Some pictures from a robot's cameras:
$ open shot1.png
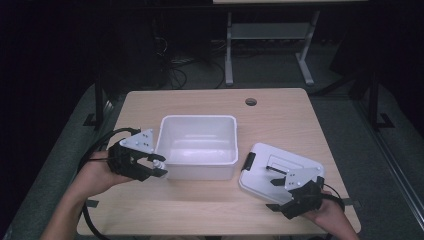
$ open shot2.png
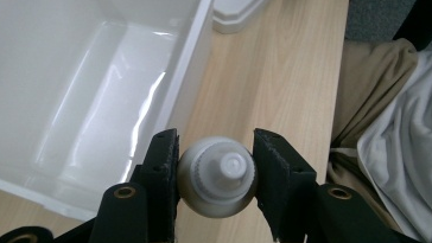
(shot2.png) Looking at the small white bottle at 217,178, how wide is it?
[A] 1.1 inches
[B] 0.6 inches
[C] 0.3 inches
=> [A]
